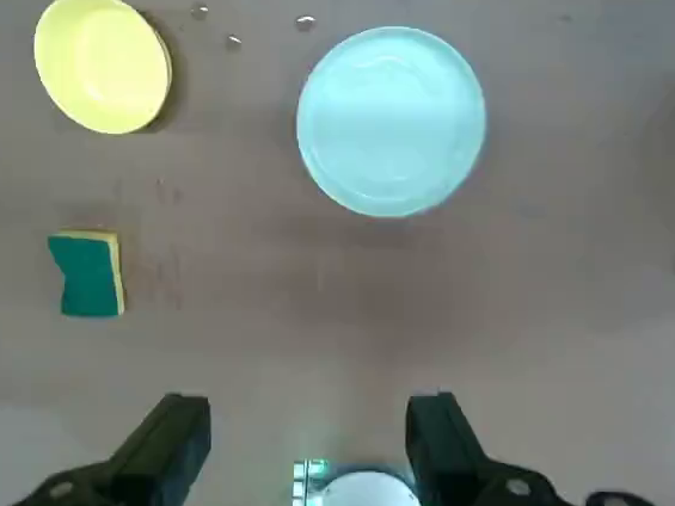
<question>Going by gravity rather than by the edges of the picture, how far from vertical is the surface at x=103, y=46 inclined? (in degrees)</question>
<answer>88</answer>
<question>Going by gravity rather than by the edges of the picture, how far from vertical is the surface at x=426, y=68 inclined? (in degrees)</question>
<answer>82</answer>
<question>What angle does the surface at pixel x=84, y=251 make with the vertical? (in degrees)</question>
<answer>88</answer>
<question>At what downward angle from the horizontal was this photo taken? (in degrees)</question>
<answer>65</answer>
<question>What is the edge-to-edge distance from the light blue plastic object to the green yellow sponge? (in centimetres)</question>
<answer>23</answer>
